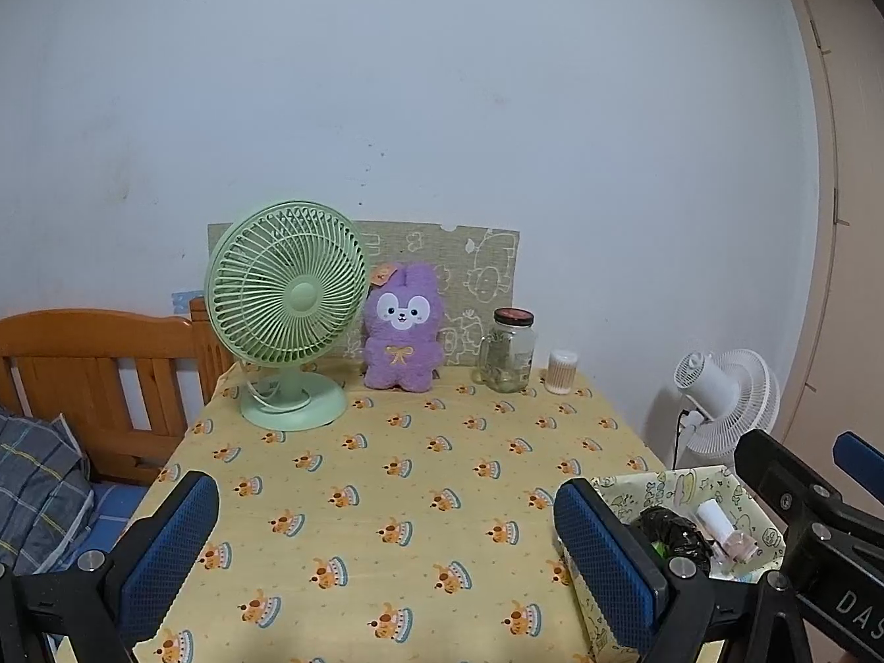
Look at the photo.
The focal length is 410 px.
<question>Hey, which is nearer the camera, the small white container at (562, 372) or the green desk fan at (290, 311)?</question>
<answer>the green desk fan</answer>
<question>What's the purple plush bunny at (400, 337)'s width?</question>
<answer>13.0 cm</answer>
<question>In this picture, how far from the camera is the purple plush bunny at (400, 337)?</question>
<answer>67.9 cm</answer>
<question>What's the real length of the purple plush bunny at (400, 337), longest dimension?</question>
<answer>22.3 cm</answer>
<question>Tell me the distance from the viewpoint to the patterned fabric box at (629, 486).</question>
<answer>32.2 cm</answer>
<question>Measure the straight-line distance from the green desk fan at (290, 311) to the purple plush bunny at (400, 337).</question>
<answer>25.1 cm</answer>
